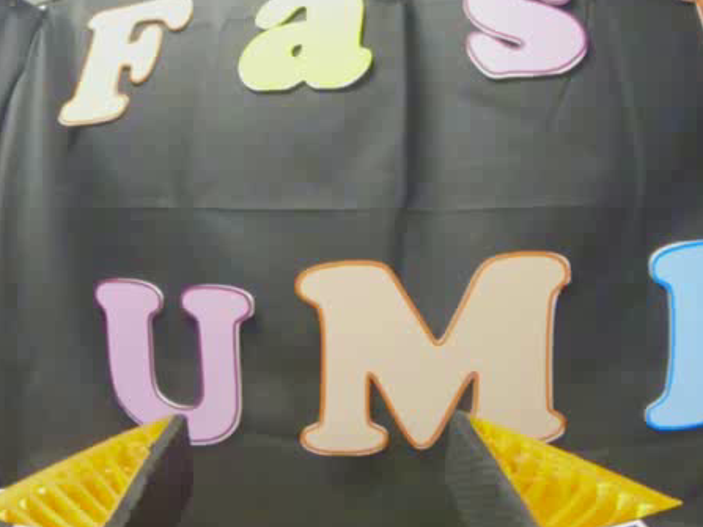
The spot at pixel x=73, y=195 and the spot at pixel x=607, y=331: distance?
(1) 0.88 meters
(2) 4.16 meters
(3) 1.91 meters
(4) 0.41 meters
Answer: (1)
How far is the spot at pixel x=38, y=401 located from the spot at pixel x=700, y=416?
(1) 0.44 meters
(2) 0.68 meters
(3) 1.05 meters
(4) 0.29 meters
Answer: (3)
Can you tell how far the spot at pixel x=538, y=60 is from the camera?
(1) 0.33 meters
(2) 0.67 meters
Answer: (2)
